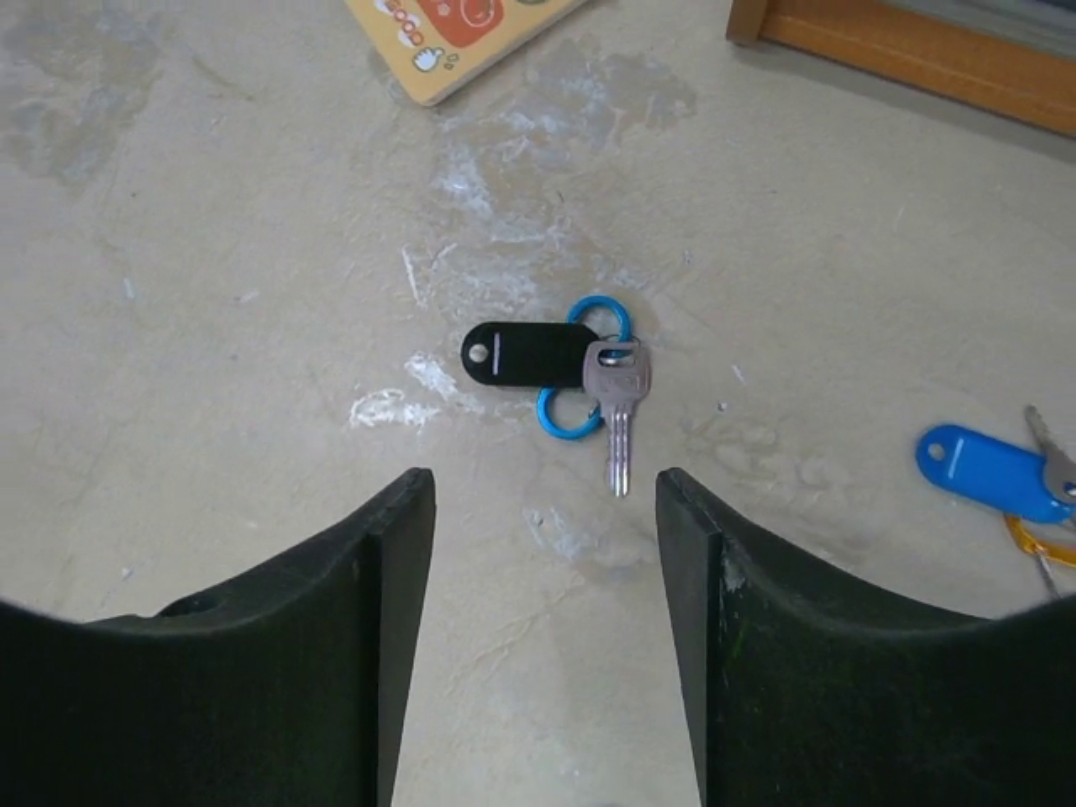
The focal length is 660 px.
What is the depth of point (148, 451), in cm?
25.0
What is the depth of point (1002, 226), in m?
0.222
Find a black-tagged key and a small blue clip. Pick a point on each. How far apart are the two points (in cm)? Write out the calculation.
Black-tagged key: pixel (501, 353), depth ≈ 22.6 cm
Small blue clip: pixel (596, 301), depth ≈ 23.3 cm
Offset in the image plane ≈ 3.8 cm
Depth offset = 23.3 - 22.6 = 0.7 cm
Straight-line distance = √(offset in the image plane² + depth offset²) = √(3.8² + 0.7²) = 3.9 cm
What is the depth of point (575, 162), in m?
0.241
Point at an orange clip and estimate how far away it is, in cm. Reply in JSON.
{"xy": [1033, 542], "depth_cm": 21.0}
